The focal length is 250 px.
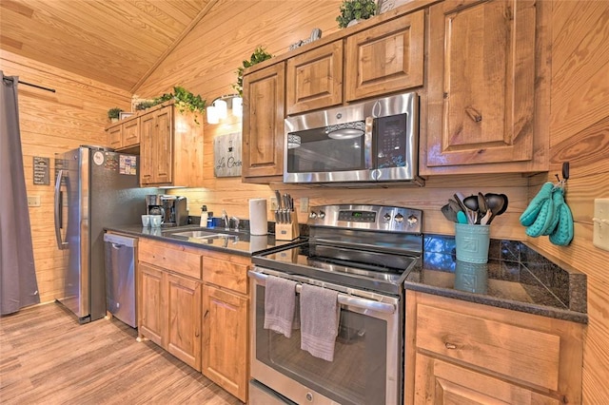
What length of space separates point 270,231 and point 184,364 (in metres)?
1.18

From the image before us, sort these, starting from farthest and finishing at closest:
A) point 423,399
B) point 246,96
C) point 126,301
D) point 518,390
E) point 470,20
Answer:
point 126,301
point 246,96
point 470,20
point 423,399
point 518,390

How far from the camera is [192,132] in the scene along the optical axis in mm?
2604

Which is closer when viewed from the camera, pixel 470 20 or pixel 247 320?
pixel 470 20

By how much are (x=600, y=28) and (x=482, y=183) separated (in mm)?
791

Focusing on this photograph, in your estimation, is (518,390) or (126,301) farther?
(126,301)

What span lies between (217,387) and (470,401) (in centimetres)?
151

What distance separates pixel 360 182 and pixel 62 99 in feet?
12.1

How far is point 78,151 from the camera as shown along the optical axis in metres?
2.41

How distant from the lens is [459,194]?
4.07 ft

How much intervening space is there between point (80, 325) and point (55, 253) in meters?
1.08

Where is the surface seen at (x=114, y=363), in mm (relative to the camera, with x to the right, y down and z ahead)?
(-1412, 1200, 1860)

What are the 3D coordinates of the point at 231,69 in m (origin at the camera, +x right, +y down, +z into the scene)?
(-0.73, -1.33, 2.50)

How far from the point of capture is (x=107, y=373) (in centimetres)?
176

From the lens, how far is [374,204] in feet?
5.33

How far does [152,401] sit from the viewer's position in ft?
4.98

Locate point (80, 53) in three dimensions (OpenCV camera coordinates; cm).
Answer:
(-252, -168, 282)

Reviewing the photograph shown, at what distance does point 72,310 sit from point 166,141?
1.99 meters

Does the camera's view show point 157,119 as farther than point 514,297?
Yes

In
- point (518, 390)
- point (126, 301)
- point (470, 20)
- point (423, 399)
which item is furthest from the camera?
point (126, 301)

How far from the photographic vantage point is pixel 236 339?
1463mm

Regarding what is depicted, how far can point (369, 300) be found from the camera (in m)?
0.97

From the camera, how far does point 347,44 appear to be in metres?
1.39
